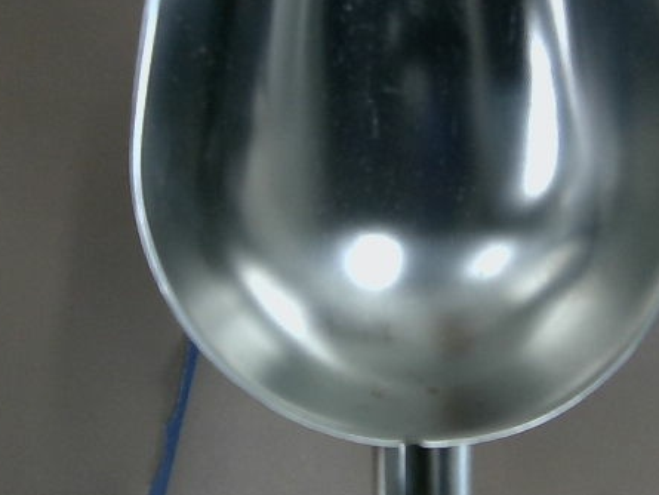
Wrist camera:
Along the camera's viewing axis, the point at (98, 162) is 13.9 in out.
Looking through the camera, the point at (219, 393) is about 15.9 in away.
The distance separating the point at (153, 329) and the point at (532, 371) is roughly 10.5 in.
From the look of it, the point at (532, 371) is 6.4 in from the camera.
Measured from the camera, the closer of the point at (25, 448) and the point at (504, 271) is the point at (504, 271).
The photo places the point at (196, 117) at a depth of 7.0 in.
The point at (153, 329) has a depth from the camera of 15.2 in.
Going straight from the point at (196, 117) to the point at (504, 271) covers 3.4 in.
